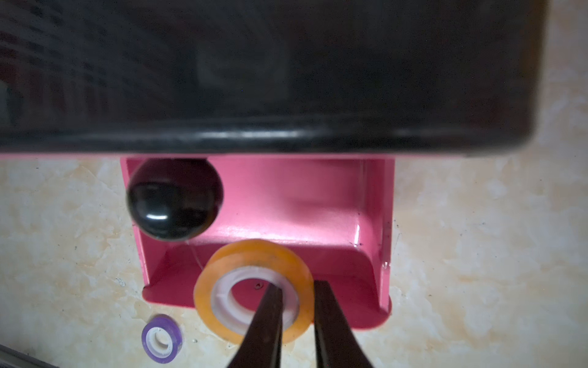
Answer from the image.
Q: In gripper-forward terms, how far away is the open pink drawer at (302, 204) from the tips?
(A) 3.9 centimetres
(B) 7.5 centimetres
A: (B) 7.5 centimetres
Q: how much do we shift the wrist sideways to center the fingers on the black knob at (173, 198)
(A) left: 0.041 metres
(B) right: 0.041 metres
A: (A) left: 0.041 metres
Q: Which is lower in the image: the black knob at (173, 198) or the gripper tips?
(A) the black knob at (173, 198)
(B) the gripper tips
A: (B) the gripper tips
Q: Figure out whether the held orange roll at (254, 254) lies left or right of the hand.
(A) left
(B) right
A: (A) left
